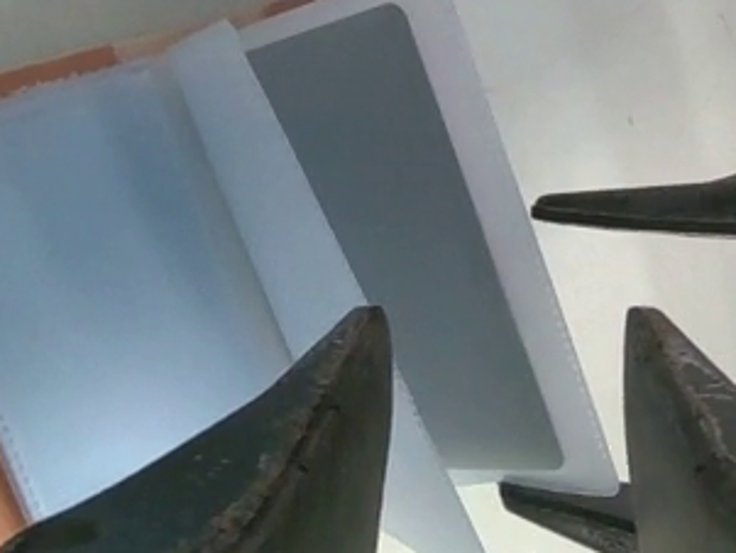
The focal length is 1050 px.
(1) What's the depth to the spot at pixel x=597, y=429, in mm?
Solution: Estimated at 183 millimetres.
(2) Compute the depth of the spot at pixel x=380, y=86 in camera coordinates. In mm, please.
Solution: About 173 millimetres.
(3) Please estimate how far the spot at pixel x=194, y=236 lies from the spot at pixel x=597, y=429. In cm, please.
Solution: I'd say 8.1 centimetres.
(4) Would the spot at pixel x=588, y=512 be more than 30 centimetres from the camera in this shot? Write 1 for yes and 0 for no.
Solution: 0
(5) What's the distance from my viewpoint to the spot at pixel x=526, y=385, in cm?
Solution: Depth: 18.5 centimetres.
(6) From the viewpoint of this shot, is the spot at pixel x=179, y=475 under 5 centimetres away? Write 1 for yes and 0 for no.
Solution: 0
